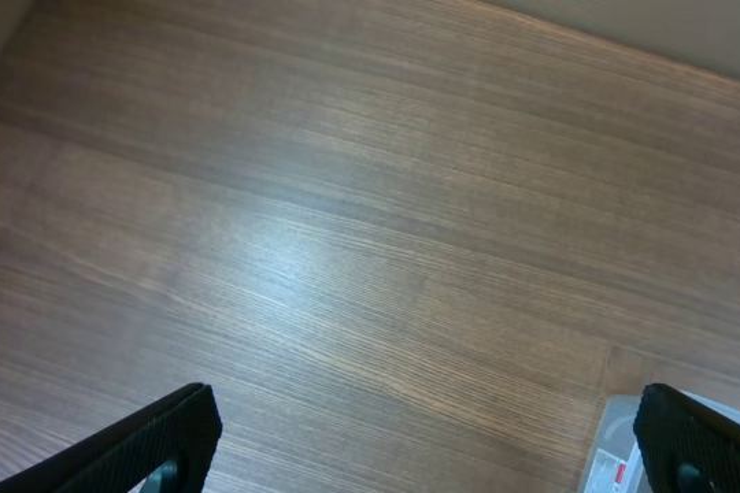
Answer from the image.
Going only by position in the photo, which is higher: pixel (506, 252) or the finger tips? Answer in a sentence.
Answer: Pixel (506, 252) is higher in the photo.
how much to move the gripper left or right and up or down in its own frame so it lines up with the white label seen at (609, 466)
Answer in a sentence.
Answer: To center the white label seen at (609, 466) on the tool axis, the gripper moves 13.9 centimeters to the right and 23.1 centimeters down.
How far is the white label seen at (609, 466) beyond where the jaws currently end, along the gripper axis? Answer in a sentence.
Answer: The forward distance from the fingertips along the approach axis to the white label seen at (609, 466) is 16.3 centimeters.
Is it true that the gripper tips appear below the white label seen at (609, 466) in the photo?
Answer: No.
